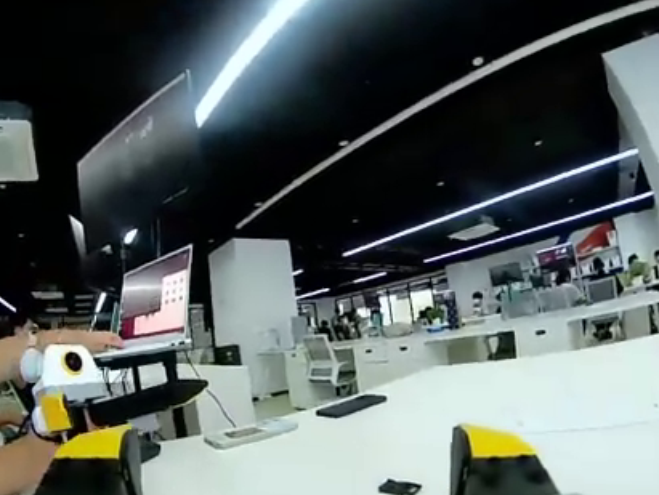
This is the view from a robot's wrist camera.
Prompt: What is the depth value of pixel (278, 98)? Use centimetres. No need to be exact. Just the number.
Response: 272

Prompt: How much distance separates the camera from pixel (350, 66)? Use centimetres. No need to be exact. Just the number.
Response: 248

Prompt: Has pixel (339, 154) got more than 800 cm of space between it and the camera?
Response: no

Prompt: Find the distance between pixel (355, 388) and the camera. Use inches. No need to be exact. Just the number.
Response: 143

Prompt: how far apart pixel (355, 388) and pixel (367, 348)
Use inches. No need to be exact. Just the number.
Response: 32

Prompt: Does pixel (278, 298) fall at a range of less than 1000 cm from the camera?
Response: yes

